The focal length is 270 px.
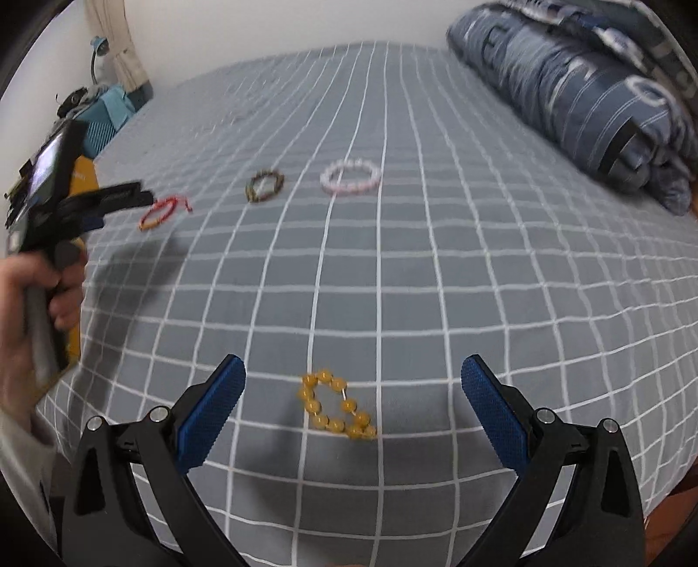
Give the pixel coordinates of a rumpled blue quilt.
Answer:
(589,87)

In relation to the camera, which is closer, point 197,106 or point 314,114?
point 314,114

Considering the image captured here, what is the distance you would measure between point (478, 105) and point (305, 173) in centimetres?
49.1

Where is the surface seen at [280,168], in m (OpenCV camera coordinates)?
(-0.104, -0.158, 0.333)

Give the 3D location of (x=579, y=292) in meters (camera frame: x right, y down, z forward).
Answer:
(0.210, 0.008, 0.189)

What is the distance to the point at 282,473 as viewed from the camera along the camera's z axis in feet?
0.446

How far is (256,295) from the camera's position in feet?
0.709

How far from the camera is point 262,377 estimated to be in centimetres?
17.9

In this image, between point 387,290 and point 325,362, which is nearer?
point 325,362

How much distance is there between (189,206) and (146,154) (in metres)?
0.454

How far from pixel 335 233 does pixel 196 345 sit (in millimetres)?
162

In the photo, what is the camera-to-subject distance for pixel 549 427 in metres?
0.056

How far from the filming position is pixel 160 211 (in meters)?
0.305

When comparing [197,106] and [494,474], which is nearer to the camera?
[494,474]

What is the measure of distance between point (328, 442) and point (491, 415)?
112 mm

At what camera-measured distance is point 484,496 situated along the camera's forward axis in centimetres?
11.7

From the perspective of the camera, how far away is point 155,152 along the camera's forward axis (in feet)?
1.573

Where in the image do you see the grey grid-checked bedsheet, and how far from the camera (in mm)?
[436, 262], 224 mm

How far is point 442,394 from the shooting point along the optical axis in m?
0.164

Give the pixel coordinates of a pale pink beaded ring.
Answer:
[350,175]

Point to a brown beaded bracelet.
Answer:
[264, 184]
